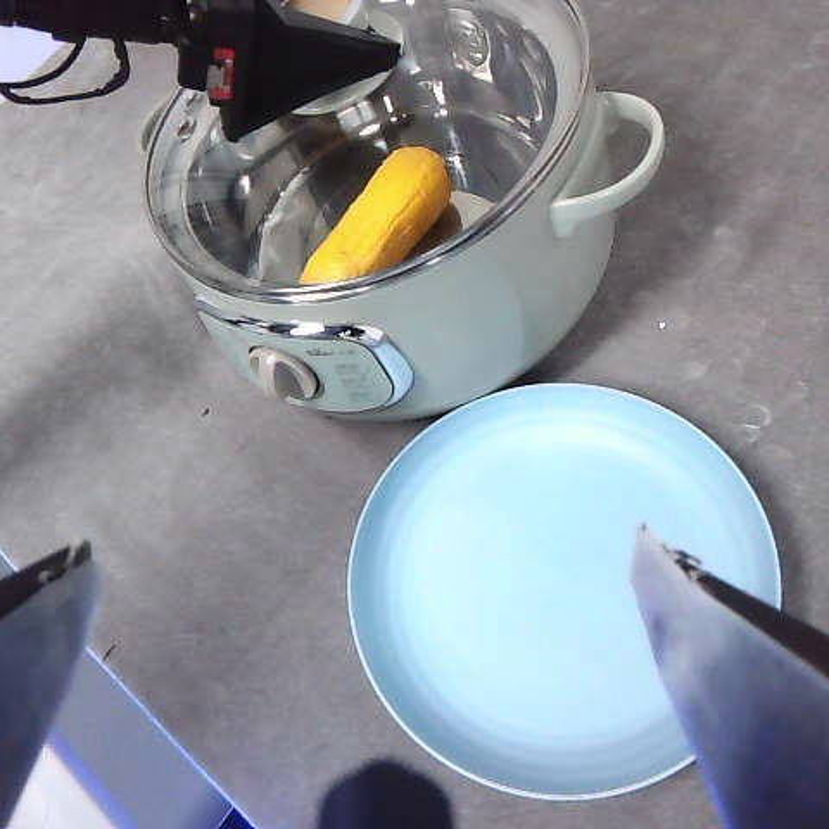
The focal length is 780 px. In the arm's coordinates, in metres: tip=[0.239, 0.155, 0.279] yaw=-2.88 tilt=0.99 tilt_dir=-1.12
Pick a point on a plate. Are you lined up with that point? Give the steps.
Plate: at (503, 646)
Going straight down, the gripper lands at: (525, 788)
Error right in the image ≈ -0.006 m
Error up in the image ≈ 0.064 m
Image right, in the arm's axes = (cos(yaw), sin(yaw)) = (cos(-2.88), sin(-2.88)) = (-0.966, -0.259)
Image up, in the arm's axes = (-sin(yaw), cos(yaw)) = (0.259, -0.966)
Move = error right * image right + error up * image up = -0.006 * (-0.966, -0.259) + 0.064 * (0.259, -0.966) = (0.022, -0.060) m
New position = tip + move = (0.239, 0.155) + (0.022, -0.060) = (0.261, 0.095) m
Distance to move = sqrt(0.022^2 + (-0.060)^2) = 0.064 m
Lined up (within 0.02 m)? 0.064 >= 0.02, so no
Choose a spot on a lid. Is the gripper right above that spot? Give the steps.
Lid: at (484, 90)
Going straight down, the gripper lands at: (525, 788)
Error right in the image ≈ 0.021 m (as if seen from straight overhead; perspective puts the point's pixel left of the landing spot)
Error up in the image ≈ 0.367 m
Image right, in the arm's axes = (cos(yaw), sin(yaw)) = (cos(-2.88), sin(-2.88)) = (-0.966, -0.259)
Image up, in the arm's axes = (-sin(yaw), cos(yaw)) = (0.259, -0.966)
Move = error right * image right + error up * image up = 0.021 * (-0.966, -0.259) + 0.367 * (0.259, -0.966) = (0.075, -0.360) m
New position = tip + move = (0.239, 0.155) + (0.075, -0.360) = (0.314, -0.205) m
Distance to move = sqrt(0.075^2 + (-0.360)^2) = 0.368 m
Lined up (within 0.02 m)? 0.368 >= 0.02, so no
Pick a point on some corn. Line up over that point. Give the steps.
Corn: at (403, 199)
Going straight down, the gripper lands at: (525, 788)
Error right in the image ≈ -0.030 m
Error up in the image ≈ 0.287 m
Image right, in the arm's axes = (cos(yaw), sin(yaw)) = (cos(-2.88), sin(-2.88)) = (-0.966, -0.259)
Image up, in the arm's axes = (-sin(yaw), cos(yaw)) = (0.259, -0.966)
Move = error right * image right + error up * image up = -0.030 * (-0.966, -0.259) + 0.287 * (0.259, -0.966) = (0.103, -0.269) m
New position = tip + move = (0.239, 0.155) + (0.103, -0.269) = (0.342, -0.114) m
Distance to move = sqrt(0.103^2 + (-0.269)^2) = 0.288 m
Lined up before moving (within 0.02 m)? 0.288 >= 0.02, so no
